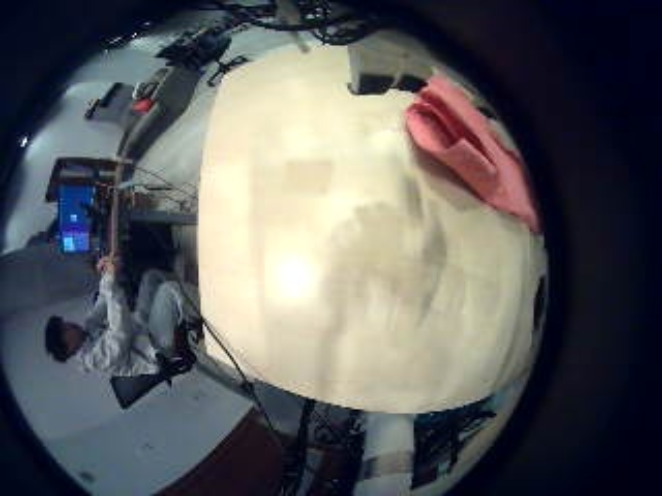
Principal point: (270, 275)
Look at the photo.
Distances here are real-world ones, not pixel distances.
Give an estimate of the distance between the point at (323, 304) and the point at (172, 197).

Approx. 208.7 centimeters.

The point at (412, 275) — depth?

Approx. 13.7 centimeters.

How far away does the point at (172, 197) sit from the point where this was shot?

Approx. 155.2 centimeters.

